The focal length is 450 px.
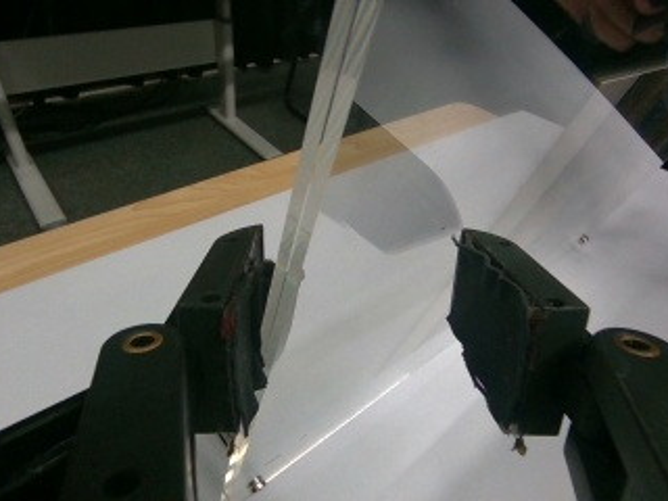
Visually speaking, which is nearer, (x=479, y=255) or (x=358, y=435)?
(x=479, y=255)

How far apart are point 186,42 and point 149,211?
1573mm

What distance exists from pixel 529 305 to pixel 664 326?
1.015 ft

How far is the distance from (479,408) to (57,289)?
0.866 feet

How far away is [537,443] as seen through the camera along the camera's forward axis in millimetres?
235

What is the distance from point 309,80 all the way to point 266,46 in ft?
0.94

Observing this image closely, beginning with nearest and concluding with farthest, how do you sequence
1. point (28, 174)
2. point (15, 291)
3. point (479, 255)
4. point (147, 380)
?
point (147, 380) → point (479, 255) → point (15, 291) → point (28, 174)

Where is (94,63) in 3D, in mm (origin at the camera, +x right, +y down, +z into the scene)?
(-817, -639, 1515)

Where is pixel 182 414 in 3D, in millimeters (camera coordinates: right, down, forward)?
(-19, 20, 55)

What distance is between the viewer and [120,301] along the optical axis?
281 millimetres

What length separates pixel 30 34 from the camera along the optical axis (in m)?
1.40

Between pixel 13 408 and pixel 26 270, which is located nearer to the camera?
pixel 13 408

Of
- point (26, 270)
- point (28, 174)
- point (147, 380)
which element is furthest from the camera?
point (28, 174)

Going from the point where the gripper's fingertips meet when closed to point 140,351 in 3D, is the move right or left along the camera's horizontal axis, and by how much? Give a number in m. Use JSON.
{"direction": "left", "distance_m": 0.035}

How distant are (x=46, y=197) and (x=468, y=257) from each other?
1.53m

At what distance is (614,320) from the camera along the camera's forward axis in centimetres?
31.3

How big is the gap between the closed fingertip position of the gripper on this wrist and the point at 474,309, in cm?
3.0

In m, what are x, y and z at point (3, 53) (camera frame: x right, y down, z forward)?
(-0.966, -0.576, 1.282)

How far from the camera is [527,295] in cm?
7.7

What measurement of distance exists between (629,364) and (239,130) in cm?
186.7

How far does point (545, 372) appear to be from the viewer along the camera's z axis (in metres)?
0.08

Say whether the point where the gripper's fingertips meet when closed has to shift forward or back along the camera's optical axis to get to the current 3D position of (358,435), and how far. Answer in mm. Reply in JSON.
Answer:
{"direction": "forward", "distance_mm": 117}

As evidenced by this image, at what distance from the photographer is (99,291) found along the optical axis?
0.28m

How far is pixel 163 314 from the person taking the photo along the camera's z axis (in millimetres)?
277

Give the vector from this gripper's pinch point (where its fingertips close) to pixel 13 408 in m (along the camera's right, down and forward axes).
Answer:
(-0.167, 0.077, 0.108)

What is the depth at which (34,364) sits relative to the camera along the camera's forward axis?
0.787 ft

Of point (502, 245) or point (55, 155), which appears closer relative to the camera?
point (502, 245)
